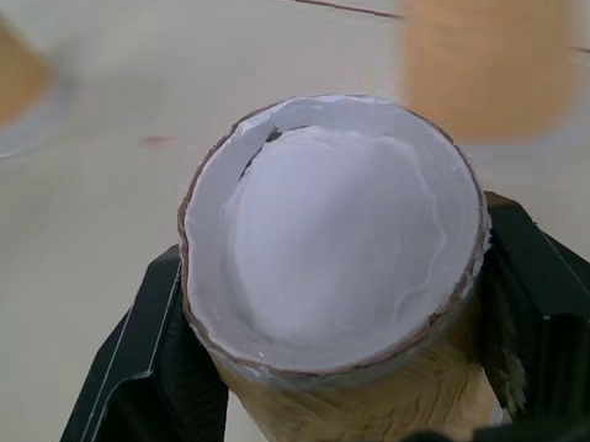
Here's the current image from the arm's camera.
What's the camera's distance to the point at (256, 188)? 79 mm.
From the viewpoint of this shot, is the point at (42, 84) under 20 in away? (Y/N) Y.
